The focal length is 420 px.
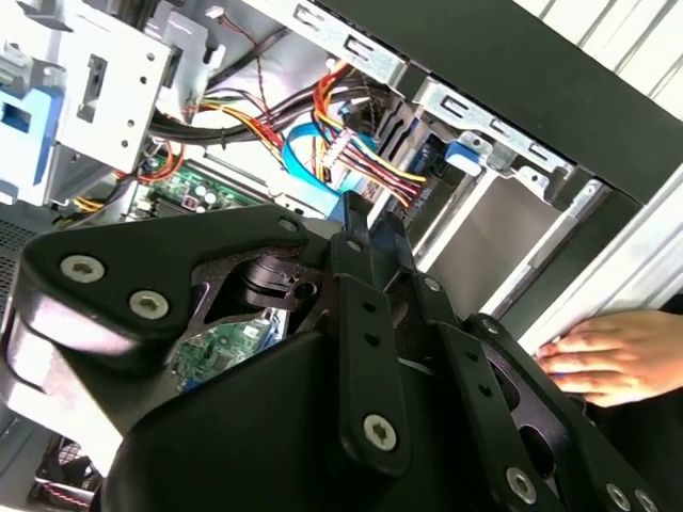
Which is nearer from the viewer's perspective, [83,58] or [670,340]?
[83,58]

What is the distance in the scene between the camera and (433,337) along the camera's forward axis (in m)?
0.10

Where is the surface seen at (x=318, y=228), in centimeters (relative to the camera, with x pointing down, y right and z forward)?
(-0.8, -0.7, 13.5)

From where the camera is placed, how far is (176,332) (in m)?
0.07

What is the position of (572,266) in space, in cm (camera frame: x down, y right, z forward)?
(0.6, 11.9, 21.4)

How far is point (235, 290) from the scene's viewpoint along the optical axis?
10.7cm

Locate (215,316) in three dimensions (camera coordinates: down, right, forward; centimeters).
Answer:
(1.5, -3.0, 10.3)

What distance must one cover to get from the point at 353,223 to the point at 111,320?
3.54 inches

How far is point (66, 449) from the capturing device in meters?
0.35

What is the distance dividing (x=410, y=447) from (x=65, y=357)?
5.6cm

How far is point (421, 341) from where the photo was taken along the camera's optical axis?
0.11m

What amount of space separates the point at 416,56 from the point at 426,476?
15.2cm

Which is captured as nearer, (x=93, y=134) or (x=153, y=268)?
(x=153, y=268)

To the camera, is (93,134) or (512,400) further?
(93,134)

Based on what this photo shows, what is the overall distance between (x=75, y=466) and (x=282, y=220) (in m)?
0.36

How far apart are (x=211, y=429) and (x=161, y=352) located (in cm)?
1.5

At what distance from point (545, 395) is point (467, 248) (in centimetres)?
23.3

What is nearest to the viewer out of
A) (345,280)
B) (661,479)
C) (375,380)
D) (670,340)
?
(375,380)

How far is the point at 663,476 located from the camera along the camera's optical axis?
596 mm

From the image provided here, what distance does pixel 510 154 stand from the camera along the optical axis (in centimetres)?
20.8

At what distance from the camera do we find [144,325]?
0.07 metres

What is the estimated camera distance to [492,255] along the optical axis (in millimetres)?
287

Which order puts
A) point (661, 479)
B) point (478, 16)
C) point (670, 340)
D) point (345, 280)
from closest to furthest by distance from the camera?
point (345, 280), point (478, 16), point (670, 340), point (661, 479)
